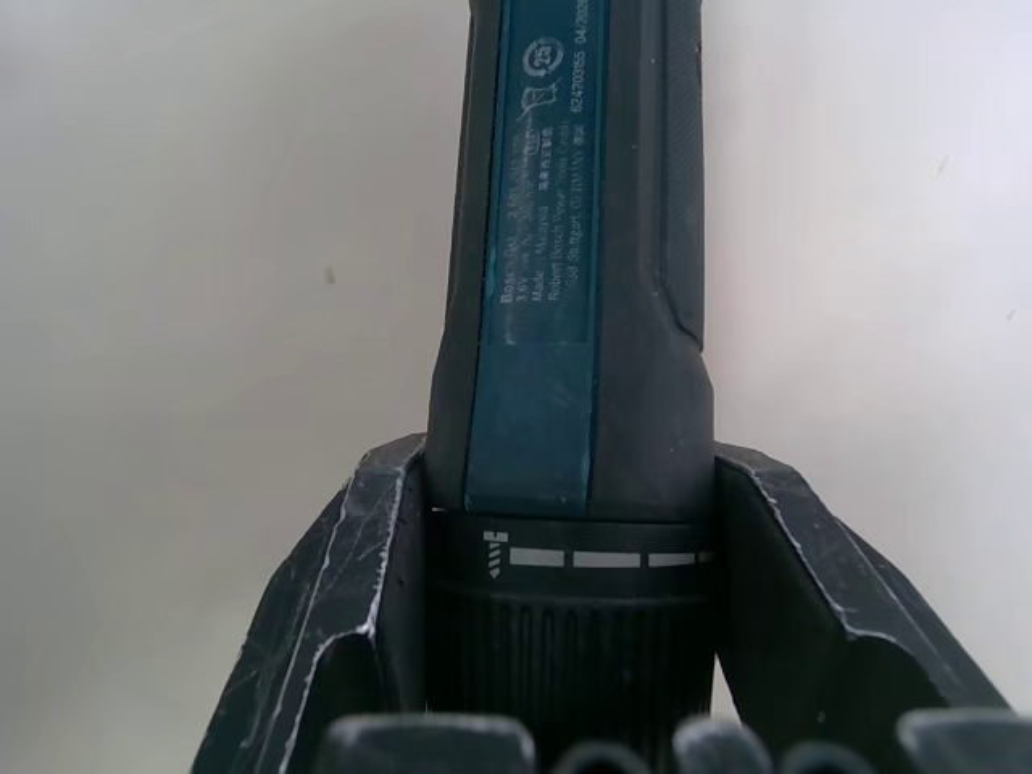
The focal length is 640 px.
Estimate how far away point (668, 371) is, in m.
0.074
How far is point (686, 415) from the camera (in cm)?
7.5
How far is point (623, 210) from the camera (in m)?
0.076
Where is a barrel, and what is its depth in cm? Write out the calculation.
Pixel: (581, 323)
Edge pixels: (433, 385), (709, 381)
Span in pixels = √((709 - 433)² + (385 - 381)²) = 276 px
True span ≈ 3.3 cm
Distance = focal length × true span / span in pixels = 640 × 3.3 / 276 = 7.7 cm
